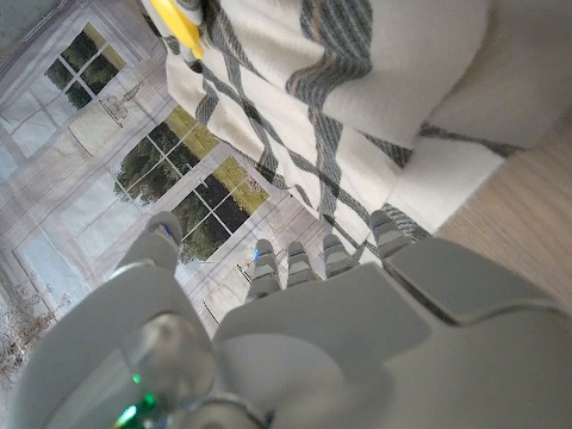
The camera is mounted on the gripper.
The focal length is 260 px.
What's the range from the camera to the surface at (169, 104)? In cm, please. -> 68.8 cm
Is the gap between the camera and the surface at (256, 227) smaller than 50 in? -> yes
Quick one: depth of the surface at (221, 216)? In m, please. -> 0.626 m
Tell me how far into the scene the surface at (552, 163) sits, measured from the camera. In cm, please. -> 12.8 cm
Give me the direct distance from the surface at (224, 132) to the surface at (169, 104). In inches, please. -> 10.7 in
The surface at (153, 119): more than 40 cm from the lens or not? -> yes
